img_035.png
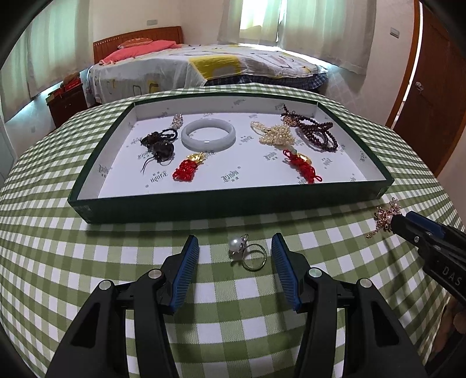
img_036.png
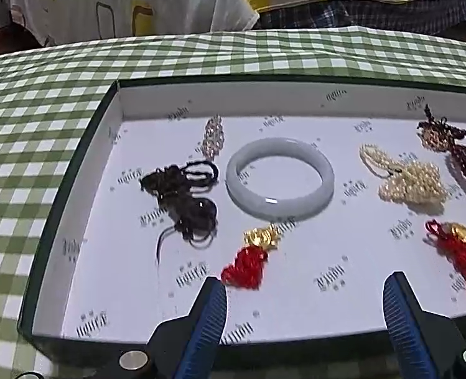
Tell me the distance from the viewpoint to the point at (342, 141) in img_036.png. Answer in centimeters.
~27.9 cm
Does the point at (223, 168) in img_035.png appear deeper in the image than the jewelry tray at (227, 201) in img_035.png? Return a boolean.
True
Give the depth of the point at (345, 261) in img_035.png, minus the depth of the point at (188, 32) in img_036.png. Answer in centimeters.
-45.4 cm
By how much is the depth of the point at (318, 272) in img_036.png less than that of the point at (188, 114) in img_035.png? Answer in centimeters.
6.9 cm
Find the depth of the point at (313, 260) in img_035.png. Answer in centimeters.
~12.5 cm
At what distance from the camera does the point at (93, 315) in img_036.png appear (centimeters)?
~18.0 cm
